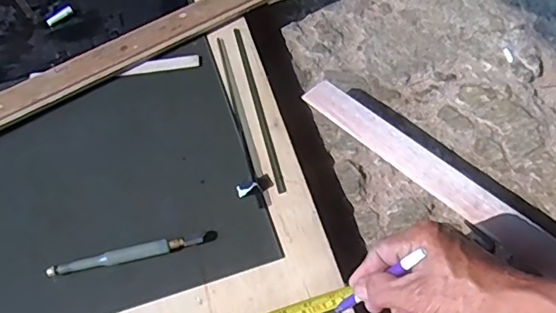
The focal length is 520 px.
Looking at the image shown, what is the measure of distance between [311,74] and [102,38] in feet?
0.976

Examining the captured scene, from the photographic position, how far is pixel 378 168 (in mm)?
646

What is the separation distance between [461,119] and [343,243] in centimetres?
23.9

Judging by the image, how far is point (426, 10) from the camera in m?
0.795

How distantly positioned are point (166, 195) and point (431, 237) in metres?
0.309

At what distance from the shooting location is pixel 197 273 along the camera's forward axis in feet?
1.764

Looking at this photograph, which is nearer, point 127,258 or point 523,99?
point 127,258

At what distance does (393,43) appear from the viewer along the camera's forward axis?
0.766 m

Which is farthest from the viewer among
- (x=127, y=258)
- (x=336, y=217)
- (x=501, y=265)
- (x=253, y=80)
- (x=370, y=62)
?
(x=370, y=62)

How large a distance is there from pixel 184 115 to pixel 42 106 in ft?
0.598

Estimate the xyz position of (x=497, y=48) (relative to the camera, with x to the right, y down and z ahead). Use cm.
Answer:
(31.1, -15.2, 74.0)

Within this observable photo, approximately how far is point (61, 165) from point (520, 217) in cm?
52.0

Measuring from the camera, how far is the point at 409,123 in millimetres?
685

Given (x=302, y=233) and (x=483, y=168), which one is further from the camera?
(x=483, y=168)

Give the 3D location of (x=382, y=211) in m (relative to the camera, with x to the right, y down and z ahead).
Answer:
(0.121, 0.063, 0.606)

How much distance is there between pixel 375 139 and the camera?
60.5 centimetres

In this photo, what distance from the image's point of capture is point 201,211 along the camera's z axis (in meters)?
0.573

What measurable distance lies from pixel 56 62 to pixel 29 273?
0.973 ft

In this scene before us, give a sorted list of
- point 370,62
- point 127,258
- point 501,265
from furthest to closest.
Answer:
point 370,62
point 127,258
point 501,265

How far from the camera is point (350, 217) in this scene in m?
0.604

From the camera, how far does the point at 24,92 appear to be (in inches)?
26.44

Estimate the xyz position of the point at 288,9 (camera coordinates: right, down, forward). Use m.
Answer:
(0.017, -0.232, 0.829)

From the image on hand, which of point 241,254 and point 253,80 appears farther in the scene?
point 253,80
